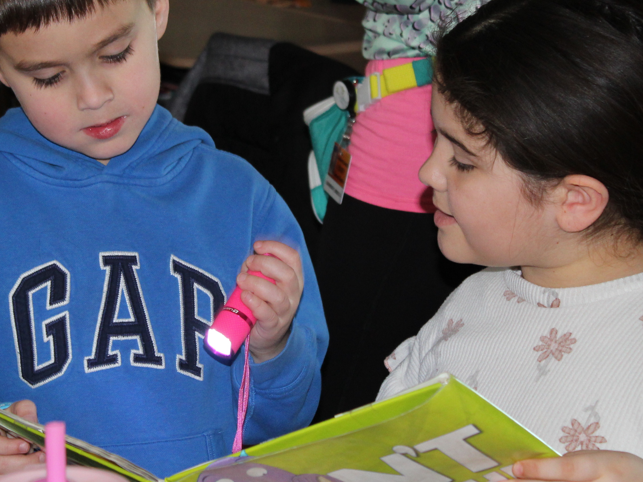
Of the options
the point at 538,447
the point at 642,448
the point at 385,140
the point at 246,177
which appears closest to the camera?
the point at 538,447

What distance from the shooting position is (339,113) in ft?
5.97

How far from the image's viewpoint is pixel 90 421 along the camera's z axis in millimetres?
1101

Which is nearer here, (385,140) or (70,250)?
(70,250)

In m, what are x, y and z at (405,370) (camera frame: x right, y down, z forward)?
(0.09, 0.13, 1.23)

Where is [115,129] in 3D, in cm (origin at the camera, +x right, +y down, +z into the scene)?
(-19, -10, 107)

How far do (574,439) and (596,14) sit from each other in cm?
37

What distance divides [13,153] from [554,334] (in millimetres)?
538

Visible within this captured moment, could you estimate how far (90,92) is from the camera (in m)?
1.03

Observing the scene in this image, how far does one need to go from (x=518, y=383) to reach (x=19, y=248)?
0.48 metres

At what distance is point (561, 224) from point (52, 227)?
0.47 meters

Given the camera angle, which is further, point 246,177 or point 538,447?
point 246,177

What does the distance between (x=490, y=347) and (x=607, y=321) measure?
0.12 m

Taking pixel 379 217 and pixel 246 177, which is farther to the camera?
pixel 379 217

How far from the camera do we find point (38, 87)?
1.05 meters

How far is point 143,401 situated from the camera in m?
1.11

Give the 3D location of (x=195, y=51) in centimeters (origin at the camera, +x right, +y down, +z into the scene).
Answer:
(-27, -41, 252)

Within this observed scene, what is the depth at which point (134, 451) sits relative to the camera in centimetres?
111

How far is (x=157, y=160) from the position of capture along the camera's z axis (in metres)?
1.16

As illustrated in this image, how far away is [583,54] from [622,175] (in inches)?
4.4

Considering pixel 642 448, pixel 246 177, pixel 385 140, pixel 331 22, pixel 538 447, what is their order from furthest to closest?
pixel 331 22
pixel 385 140
pixel 246 177
pixel 642 448
pixel 538 447

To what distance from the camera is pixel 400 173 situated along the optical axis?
1524mm

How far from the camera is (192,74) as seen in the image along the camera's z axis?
2.28 metres
